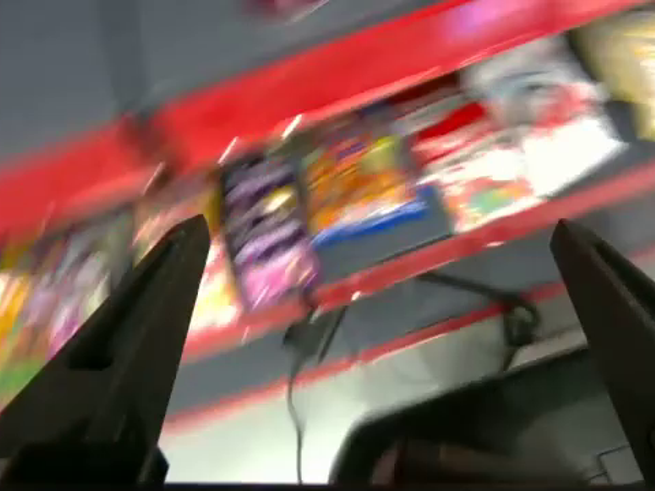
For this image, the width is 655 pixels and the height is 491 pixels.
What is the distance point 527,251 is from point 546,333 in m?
0.194

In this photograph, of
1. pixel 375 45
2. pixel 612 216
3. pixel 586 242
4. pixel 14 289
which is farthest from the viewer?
pixel 612 216

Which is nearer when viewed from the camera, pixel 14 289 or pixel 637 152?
pixel 637 152

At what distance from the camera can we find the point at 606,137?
0.613 meters

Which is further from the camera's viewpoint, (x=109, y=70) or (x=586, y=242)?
(x=109, y=70)

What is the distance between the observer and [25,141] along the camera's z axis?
279 mm

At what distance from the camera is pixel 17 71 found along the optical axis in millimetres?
306

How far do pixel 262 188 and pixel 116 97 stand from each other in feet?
1.382

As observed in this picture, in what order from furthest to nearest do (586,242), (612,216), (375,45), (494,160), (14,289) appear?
(612,216), (14,289), (494,160), (375,45), (586,242)

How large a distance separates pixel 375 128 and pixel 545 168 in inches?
9.80

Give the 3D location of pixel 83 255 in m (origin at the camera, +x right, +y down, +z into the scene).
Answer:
(-0.387, 0.017, 0.730)

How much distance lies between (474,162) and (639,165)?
0.239 meters

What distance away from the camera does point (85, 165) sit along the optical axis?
279mm

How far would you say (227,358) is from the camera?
1015mm

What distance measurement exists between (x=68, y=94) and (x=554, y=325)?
1.034 m

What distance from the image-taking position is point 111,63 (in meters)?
0.287

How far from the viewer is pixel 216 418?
107.2 cm

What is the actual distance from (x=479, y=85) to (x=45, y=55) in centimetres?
53.6

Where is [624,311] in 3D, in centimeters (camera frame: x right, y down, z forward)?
(6.2, 1.4, 9.1)

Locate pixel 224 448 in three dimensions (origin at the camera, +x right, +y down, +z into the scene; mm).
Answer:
(-241, 477, 1054)

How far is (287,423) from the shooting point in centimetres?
104.6

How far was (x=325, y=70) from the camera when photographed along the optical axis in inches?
10.19

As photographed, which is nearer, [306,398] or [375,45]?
[375,45]
